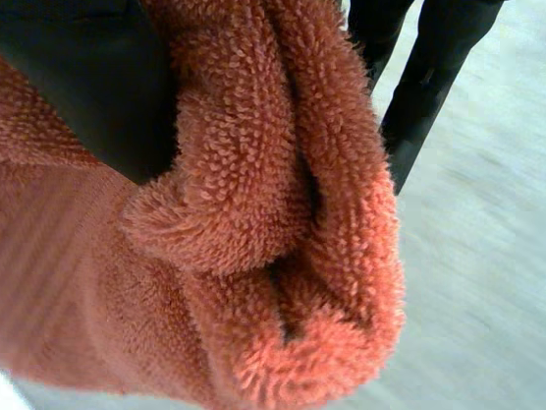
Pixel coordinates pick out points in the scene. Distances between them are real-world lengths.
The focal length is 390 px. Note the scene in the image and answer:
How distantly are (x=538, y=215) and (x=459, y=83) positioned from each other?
21.7 cm

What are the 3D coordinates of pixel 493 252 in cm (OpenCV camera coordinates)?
(29.5, 6.3, 52.7)

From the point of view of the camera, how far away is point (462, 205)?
537 millimetres

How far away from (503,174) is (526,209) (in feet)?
0.186

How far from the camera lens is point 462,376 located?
495mm

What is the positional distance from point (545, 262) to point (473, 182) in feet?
0.455

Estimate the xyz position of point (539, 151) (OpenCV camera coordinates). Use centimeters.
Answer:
(38.0, -7.6, 55.7)

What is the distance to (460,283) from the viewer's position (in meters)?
0.516

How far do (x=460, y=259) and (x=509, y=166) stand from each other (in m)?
0.154

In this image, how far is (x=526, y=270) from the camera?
0.524 m

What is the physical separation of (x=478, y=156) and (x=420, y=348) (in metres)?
0.275

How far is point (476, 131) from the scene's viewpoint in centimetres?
55.8

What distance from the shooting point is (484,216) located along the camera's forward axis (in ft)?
1.756

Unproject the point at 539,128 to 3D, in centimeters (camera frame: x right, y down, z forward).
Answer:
(38.6, -11.1, 56.4)

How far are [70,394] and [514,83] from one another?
0.739m

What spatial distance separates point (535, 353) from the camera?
0.505m

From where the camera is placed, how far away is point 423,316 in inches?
19.93

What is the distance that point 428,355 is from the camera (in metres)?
0.497
